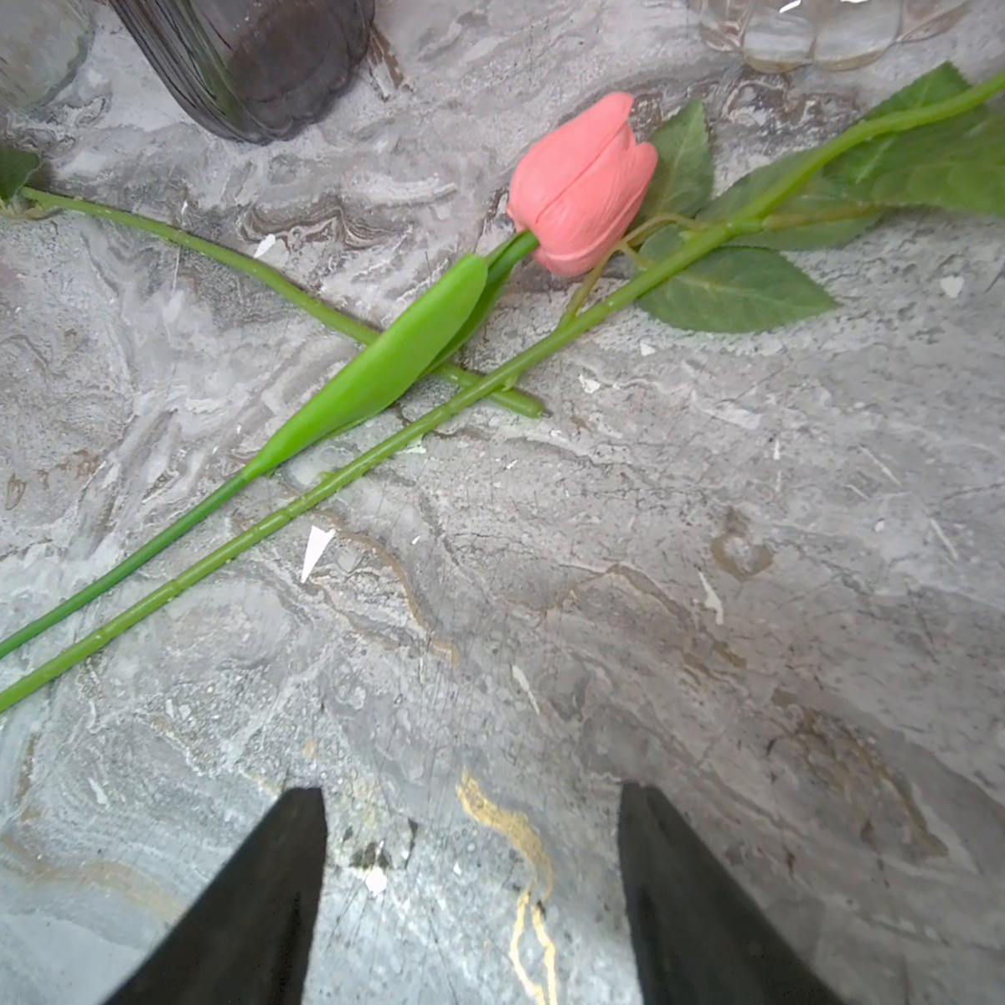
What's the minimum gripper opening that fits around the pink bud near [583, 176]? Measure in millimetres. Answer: 42
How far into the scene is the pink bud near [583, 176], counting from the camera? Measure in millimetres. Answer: 159
